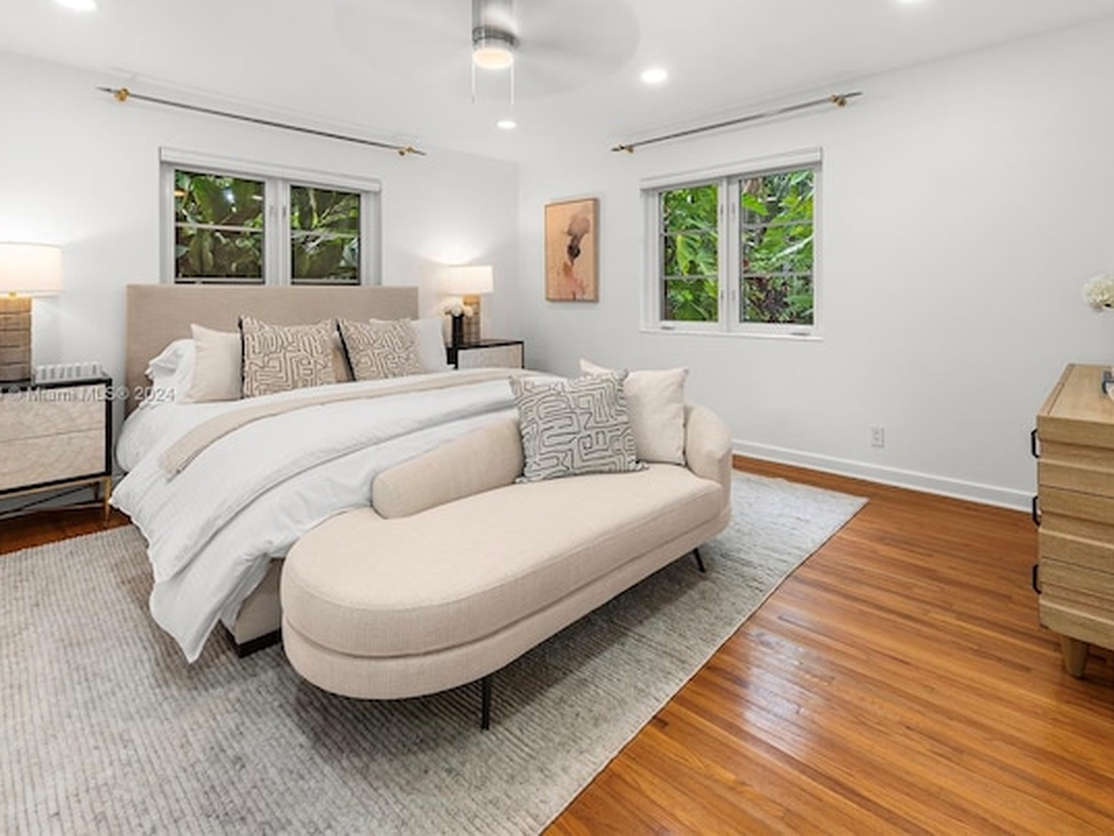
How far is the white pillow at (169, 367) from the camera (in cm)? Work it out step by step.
Edge pixels: (175, 340), (175, 401)
Physical size ≈ 32.8 cm
Size in pixels = 401 - 340 = 61 px
Focal length ≈ 630 px
Depth = focal length × physical size / size in pixels = 630 × 32.8 / 61 = 338.8 cm
